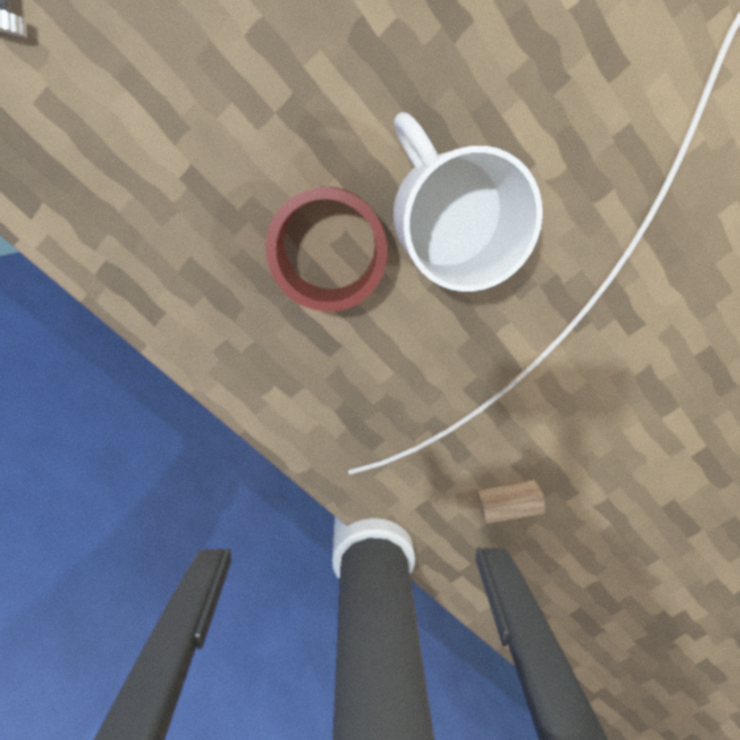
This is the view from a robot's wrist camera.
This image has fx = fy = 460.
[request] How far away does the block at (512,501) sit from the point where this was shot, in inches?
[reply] 18.5 inches.
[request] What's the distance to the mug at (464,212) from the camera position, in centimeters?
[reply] 38.1 centimeters.
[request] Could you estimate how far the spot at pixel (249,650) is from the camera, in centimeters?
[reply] 57.7 centimeters.
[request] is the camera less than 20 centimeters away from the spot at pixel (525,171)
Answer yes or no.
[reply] No.
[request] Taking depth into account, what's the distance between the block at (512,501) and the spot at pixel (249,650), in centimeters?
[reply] 38.2 centimeters.
